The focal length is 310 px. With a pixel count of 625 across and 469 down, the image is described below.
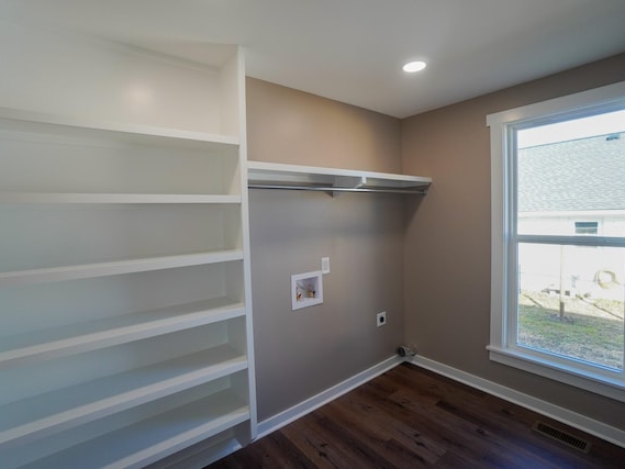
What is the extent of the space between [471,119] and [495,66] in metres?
0.60

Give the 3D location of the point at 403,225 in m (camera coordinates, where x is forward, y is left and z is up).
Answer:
(3.15, -0.91, 0.09)

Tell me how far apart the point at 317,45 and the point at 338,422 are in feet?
8.07

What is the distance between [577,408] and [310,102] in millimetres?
2866

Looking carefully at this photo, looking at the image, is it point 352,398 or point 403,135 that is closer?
point 352,398

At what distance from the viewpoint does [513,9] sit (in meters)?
1.45

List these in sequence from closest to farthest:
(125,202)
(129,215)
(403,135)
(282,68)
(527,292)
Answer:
1. (125,202)
2. (129,215)
3. (282,68)
4. (527,292)
5. (403,135)

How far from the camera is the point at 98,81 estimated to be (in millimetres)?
1557

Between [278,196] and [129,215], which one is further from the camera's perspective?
[278,196]

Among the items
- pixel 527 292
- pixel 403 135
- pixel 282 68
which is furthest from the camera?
pixel 403 135

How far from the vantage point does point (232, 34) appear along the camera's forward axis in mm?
1574

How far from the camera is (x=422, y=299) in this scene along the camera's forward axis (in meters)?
3.05

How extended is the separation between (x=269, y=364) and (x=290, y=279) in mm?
606

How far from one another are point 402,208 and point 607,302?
1.63 m

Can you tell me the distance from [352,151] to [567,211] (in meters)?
1.63

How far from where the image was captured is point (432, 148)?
2886mm

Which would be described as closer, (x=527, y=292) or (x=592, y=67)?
(x=592, y=67)

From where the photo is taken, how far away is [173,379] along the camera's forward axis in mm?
1550

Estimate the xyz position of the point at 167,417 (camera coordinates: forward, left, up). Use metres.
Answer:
(1.70, 0.80, -1.01)

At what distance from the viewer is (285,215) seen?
2248mm

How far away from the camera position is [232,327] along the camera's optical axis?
6.21ft

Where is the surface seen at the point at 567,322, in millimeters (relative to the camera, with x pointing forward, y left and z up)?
(2320, -1852, -639)

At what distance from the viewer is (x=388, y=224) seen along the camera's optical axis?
3.01 metres
